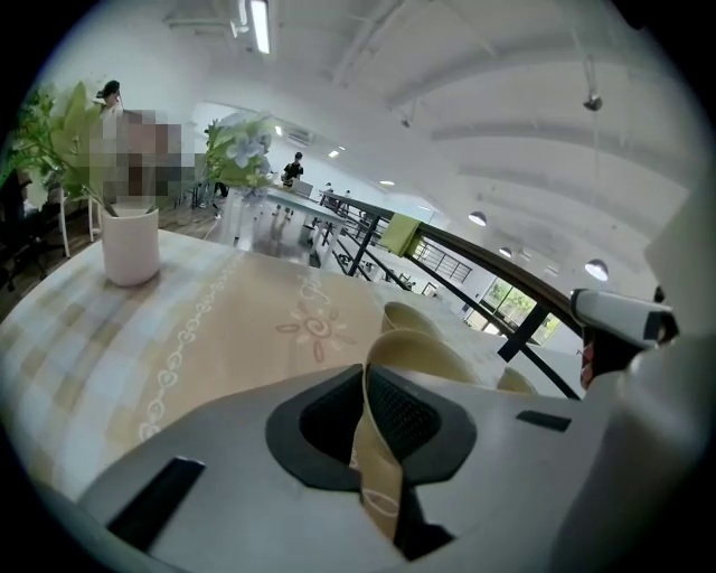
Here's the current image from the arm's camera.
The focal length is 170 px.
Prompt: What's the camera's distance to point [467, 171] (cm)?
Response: 369.2 cm

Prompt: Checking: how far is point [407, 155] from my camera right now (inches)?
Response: 139.4 in

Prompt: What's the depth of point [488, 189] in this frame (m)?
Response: 3.753 m

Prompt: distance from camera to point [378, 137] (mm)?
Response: 3188 mm

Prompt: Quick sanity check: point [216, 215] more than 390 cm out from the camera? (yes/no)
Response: no

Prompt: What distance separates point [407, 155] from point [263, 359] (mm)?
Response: 4917 mm

